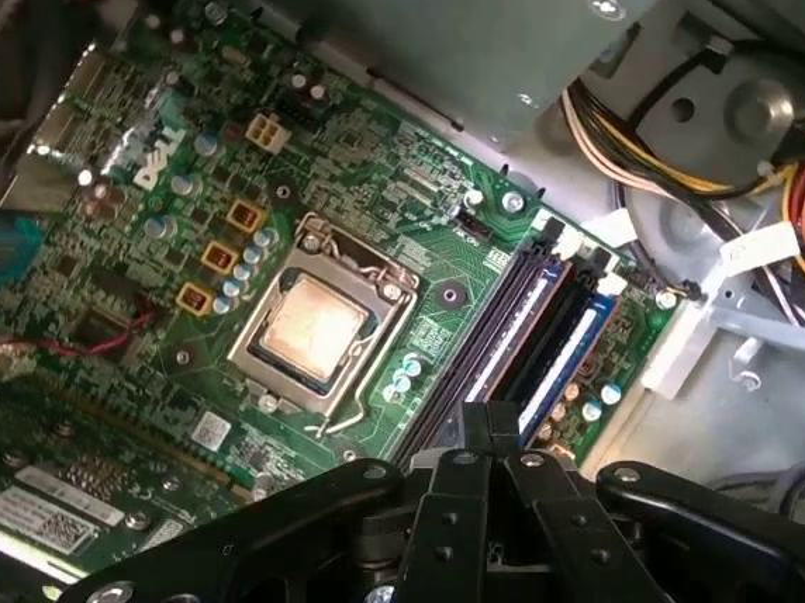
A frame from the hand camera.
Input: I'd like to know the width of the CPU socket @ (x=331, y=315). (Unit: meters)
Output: about 0.051 m
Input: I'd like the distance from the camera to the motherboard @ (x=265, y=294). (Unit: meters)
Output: about 0.210 m
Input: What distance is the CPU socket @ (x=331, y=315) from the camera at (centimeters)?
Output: about 21.0 cm
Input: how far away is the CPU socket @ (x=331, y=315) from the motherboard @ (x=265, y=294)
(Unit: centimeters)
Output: about 2.6 cm
